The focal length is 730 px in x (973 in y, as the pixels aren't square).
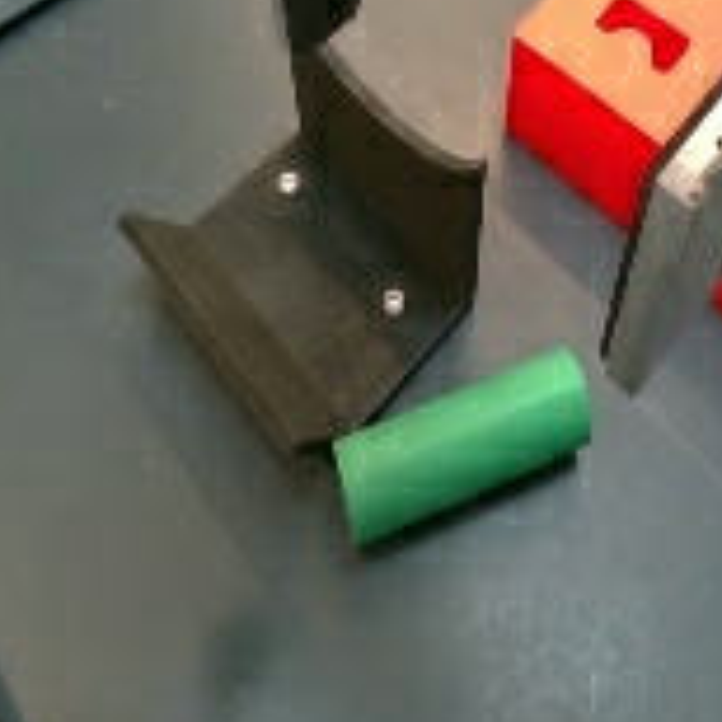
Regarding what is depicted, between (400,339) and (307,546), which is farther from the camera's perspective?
(400,339)

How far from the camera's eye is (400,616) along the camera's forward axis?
0.940ft

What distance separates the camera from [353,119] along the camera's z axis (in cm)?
33.0

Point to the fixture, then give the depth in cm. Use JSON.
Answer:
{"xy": [325, 246], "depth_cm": 35.1}

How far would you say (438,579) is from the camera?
0.953 feet

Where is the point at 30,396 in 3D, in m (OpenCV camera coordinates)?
(-0.145, 0.011, 0.337)

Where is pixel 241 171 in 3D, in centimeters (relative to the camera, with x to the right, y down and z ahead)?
(-6.1, -7.4, 38.2)

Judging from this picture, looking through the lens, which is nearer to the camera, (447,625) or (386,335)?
(447,625)

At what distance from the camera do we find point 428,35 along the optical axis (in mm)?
416

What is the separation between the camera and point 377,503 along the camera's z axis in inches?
10.89

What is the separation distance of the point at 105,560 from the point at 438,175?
0.18m

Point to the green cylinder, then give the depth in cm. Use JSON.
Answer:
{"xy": [466, 447], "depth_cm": 28.0}

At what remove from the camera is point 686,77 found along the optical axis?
1.058ft

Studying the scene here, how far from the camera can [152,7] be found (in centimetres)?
43.8

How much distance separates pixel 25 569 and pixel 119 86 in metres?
0.21

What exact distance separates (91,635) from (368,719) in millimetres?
109

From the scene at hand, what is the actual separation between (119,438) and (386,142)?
0.490 feet

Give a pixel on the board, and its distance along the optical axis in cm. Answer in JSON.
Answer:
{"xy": [611, 91], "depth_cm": 32.2}

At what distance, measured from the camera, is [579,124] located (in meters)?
0.34

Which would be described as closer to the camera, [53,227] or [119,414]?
[119,414]
